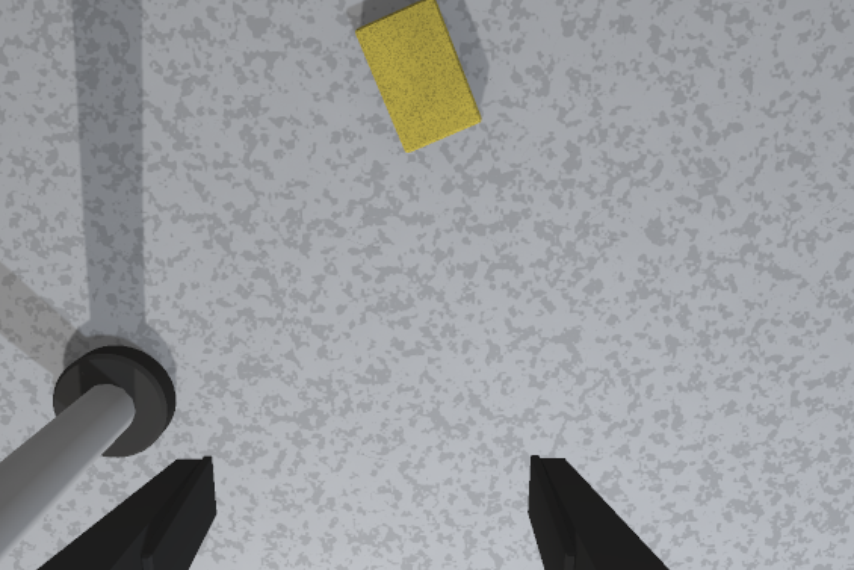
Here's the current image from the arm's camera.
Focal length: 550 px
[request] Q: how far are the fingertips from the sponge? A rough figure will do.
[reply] 0.30 m.
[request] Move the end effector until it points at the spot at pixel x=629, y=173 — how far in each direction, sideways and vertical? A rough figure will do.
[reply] 0.18 m right and 0.05 m up.
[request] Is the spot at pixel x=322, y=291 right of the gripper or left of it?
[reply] Left.
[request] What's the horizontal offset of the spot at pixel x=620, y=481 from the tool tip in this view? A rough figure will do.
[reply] 0.19 m right.
